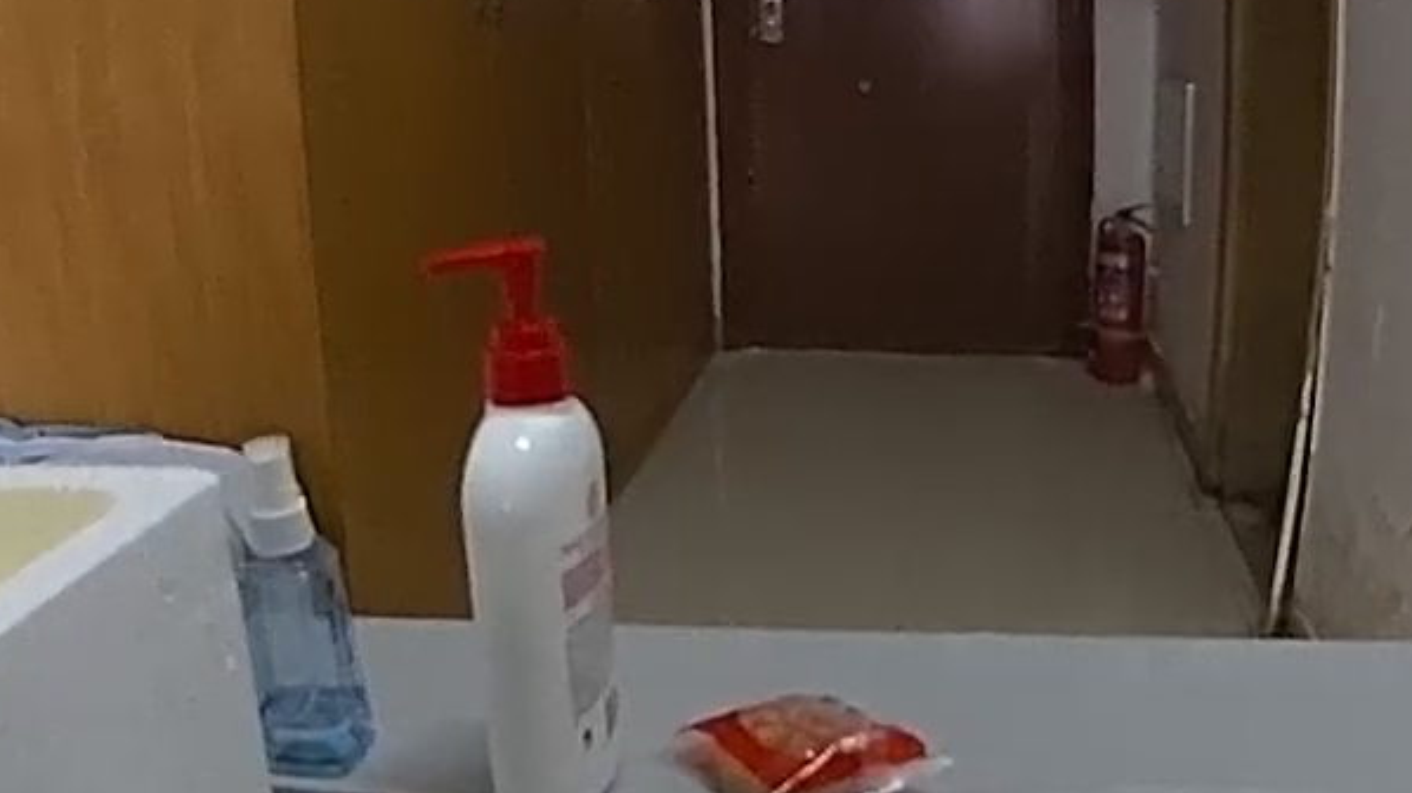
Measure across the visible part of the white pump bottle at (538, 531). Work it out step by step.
Actual size ≈ 5.1 cm
Endpoints: (460, 541), (610, 523)
Size in pixels = √((610 - 460)² + (541 - 523)²) = 151 px
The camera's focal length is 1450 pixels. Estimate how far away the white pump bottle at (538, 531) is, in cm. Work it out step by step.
Distance from the camera = focal length · actual size / size in pixels = 1450 · 5.1 / 151 = 49.0 cm
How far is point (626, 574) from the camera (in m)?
2.608
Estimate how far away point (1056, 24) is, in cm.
350.9
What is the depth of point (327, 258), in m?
1.540
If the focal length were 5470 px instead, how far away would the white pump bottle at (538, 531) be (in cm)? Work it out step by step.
Distance from the camera = focal length · actual size / size in pixels = 5470 · 5.1 / 151 = 184.7 cm
